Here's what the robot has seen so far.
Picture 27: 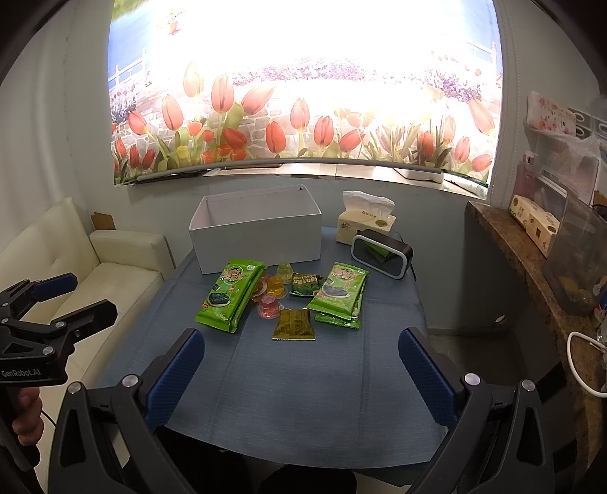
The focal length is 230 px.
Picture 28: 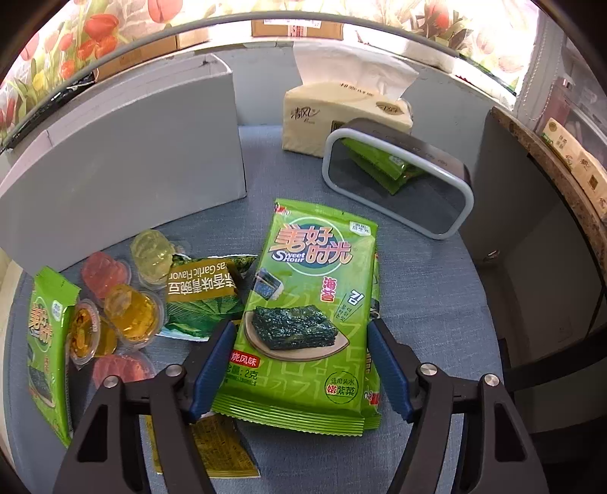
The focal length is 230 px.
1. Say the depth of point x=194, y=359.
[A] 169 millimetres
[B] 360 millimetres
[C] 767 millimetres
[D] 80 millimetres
[D]
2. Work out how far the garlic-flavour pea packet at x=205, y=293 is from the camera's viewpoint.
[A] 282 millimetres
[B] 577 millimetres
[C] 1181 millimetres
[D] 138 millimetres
[D]
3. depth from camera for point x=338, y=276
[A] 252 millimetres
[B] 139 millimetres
[B]
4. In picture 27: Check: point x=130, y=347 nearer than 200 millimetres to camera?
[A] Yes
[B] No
[B]
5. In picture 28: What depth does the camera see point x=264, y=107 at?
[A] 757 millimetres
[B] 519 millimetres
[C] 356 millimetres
[C]
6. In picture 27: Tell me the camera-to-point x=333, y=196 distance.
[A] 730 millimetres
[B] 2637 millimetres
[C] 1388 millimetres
[A]
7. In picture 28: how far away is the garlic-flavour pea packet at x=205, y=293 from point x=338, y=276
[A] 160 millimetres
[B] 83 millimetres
[B]
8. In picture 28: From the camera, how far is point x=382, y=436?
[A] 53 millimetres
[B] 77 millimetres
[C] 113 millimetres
[C]
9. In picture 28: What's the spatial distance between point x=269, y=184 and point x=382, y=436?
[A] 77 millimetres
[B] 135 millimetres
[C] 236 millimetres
[C]
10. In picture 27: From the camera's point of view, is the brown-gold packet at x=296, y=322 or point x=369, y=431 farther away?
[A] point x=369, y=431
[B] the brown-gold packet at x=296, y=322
[B]
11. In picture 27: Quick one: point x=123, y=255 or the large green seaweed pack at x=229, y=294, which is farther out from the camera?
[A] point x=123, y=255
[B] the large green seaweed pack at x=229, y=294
[A]
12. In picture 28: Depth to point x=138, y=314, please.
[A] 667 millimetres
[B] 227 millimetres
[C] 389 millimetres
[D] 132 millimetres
[D]
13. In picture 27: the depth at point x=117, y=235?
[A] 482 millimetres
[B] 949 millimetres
[B]
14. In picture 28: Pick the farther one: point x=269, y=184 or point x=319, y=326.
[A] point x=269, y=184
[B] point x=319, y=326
[A]
